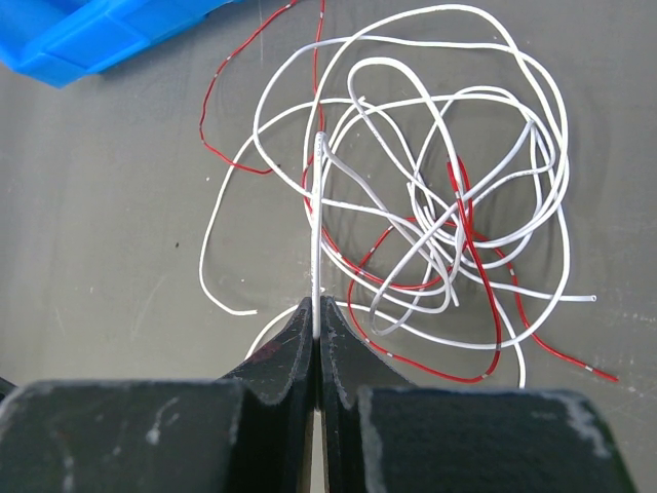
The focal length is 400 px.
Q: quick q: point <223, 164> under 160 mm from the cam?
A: No
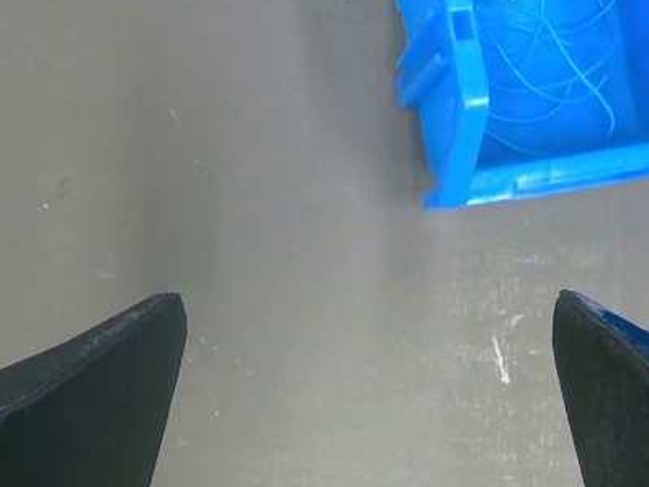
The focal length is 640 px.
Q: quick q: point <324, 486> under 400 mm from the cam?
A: Yes
